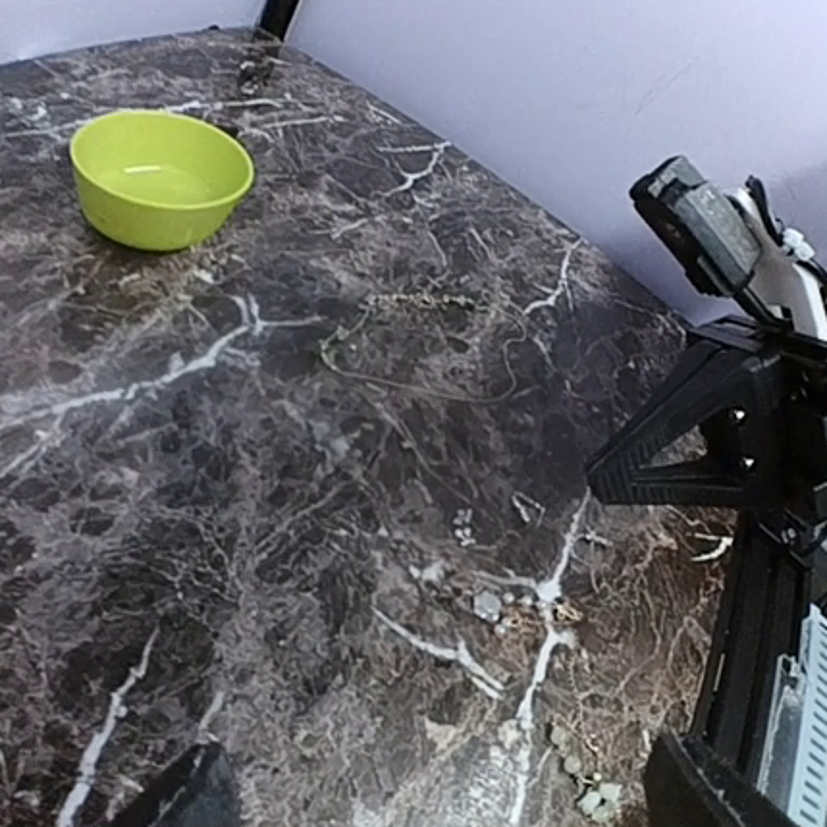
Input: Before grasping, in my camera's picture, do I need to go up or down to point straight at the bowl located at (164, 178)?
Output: up
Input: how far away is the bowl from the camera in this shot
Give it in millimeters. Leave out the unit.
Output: 391
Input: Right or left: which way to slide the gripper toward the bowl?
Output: left
